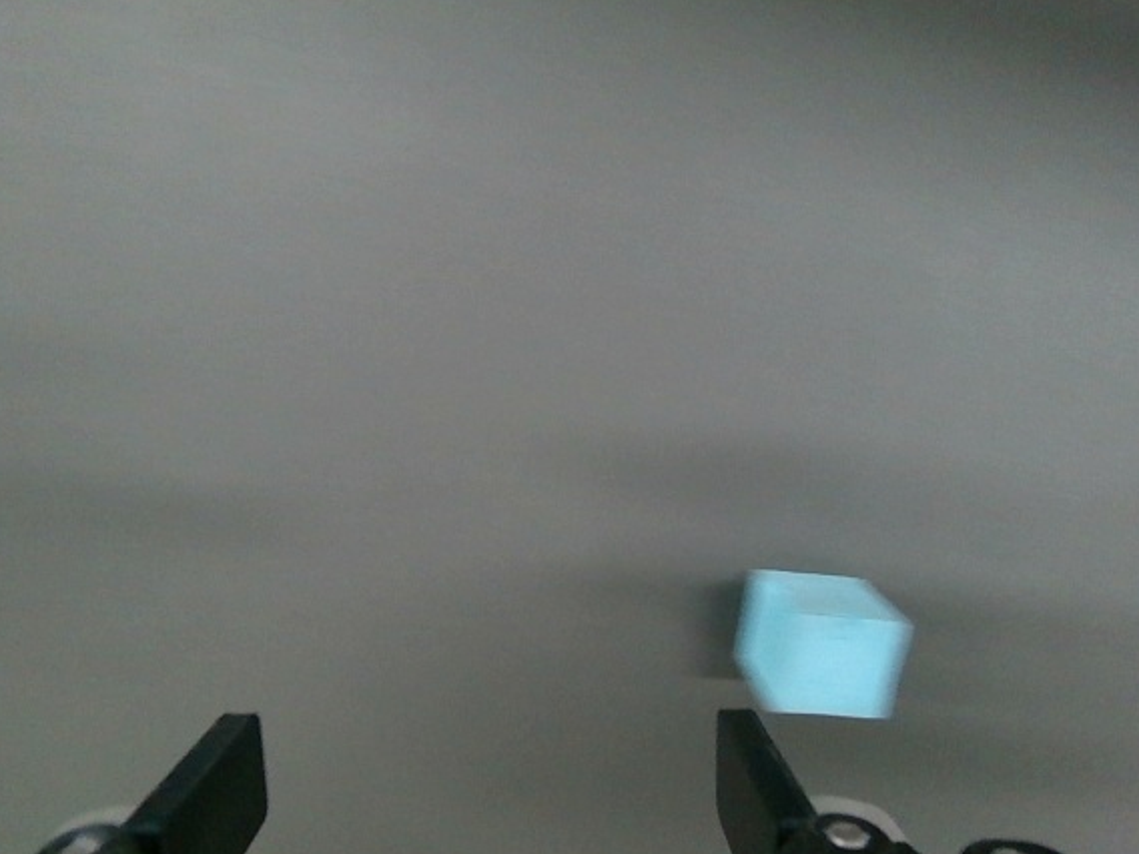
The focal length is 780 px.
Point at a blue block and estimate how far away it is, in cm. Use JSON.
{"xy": [823, 644], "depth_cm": 40.6}
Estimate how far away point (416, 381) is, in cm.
41.6
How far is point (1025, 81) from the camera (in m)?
0.386
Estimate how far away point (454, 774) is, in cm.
48.6
